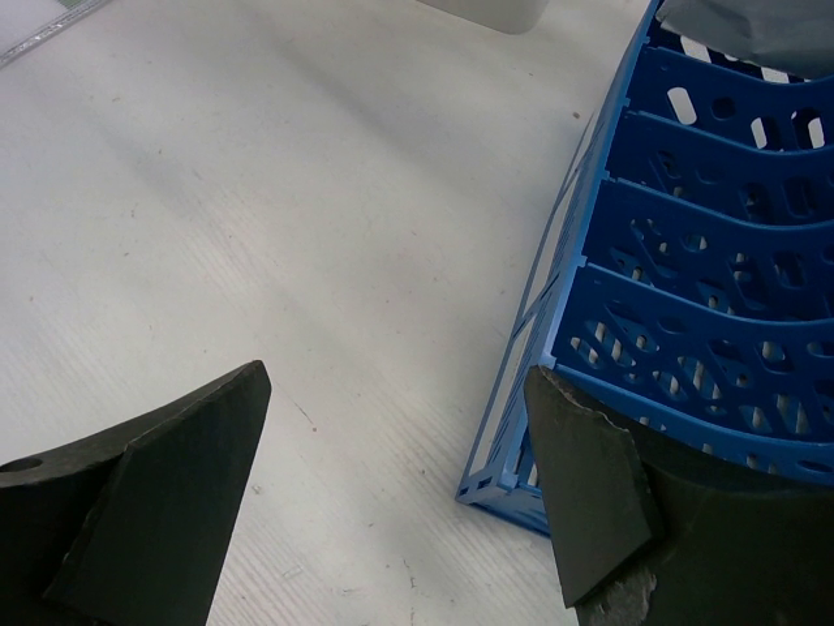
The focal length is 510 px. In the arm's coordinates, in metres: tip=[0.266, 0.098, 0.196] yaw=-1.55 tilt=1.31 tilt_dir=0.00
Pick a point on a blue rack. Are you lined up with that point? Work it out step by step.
Blue rack: at (679, 299)
Where the gripper would land if lowered straight down: (384, 467)
Offset right in the picture ≈ 0.125 m
Offset up in the picture ≈ 0.054 m
Picture right, in the arm's axes = (cos(yaw), sin(yaw)) = (cos(-1.55), sin(-1.55)) = (0.021, -1.000)
Picture up, in the arm's axes = (-sin(yaw), cos(yaw)) = (1.000, 0.021)
Move = offset right · picture right + offset up · picture up = 0.125 · (0.021, -1.000) + 0.054 · (1.000, 0.021) = (0.057, -0.124) m
New position = tip + move = (0.266, 0.098) + (0.057, -0.124) = (0.323, -0.026) m
Distance to move = √(0.057² + (-0.124)²) = 0.136 m
Lined up (within 0.02 m)? 0.136 ≥ 0.02, so no
